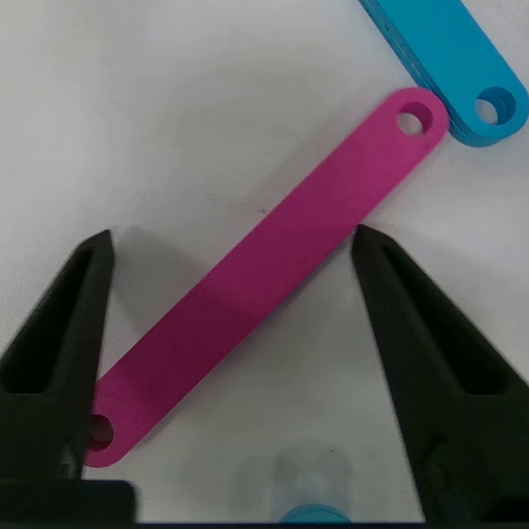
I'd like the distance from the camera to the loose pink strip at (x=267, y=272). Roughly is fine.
about 116 millimeters
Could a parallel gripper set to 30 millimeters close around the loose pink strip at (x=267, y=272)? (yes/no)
yes
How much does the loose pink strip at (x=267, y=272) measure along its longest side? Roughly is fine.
about 113 millimeters
